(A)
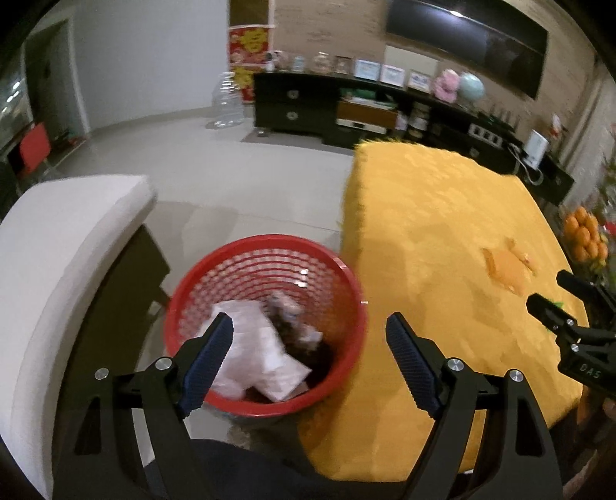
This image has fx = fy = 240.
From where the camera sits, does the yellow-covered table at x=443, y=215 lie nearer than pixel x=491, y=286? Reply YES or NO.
NO
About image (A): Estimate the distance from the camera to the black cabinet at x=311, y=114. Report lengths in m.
About 1.211m.
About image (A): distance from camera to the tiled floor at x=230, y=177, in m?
1.082m, roughly.
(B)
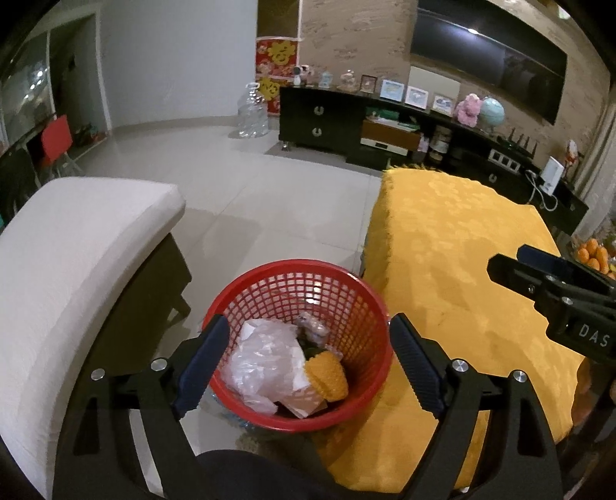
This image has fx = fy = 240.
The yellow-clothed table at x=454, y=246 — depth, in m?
Its depth is about 0.367m.
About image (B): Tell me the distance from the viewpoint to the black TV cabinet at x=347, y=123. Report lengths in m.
Depth: 1.214m.
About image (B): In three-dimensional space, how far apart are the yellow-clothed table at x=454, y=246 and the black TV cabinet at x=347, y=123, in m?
roughly 1.132m
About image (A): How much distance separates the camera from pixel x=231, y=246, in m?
It's about 0.287m away.
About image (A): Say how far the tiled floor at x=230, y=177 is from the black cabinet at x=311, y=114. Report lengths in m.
Around 0.605m, point to point.
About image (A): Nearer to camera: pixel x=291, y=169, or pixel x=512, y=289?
The nearer one is pixel x=512, y=289.
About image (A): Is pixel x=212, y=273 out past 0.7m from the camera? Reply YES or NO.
NO
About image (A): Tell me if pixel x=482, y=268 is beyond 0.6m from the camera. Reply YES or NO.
NO
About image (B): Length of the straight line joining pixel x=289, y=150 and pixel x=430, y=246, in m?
1.321m or so.
